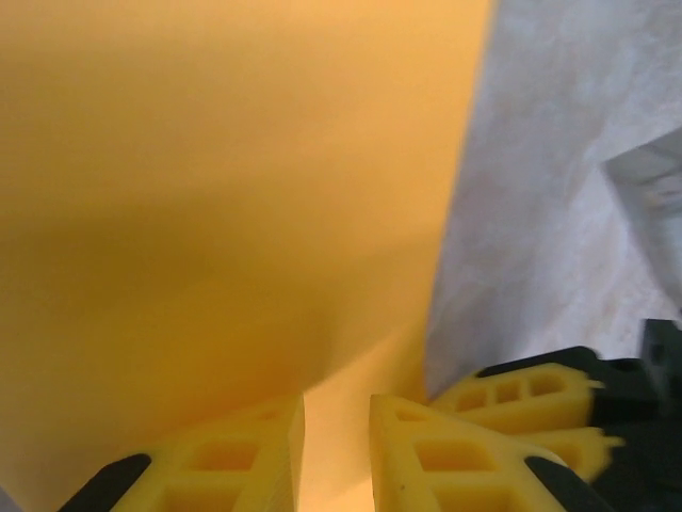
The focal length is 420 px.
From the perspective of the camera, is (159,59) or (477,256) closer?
(159,59)

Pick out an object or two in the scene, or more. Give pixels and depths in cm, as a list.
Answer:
- table (554, 160): 17.6 cm

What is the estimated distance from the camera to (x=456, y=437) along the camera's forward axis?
70 millimetres

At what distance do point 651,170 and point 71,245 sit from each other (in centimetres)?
30.7

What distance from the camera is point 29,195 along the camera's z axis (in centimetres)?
6.0

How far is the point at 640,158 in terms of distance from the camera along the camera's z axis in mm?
242

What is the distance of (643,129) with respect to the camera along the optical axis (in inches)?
9.28

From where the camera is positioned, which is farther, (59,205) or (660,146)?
(660,146)

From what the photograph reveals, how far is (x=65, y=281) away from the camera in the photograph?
69mm

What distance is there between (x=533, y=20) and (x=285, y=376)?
0.15m

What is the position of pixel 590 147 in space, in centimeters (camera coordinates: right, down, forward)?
(12.2, -5.3, 19.7)

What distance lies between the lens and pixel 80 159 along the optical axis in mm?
61

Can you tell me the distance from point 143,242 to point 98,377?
0.03 m

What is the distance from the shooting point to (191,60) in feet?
0.21

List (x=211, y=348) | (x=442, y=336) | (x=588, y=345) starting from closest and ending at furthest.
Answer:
(x=211, y=348) < (x=442, y=336) < (x=588, y=345)

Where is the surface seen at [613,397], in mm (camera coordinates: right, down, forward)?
(66, 32, 98)

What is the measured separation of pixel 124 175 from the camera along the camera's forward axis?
64mm
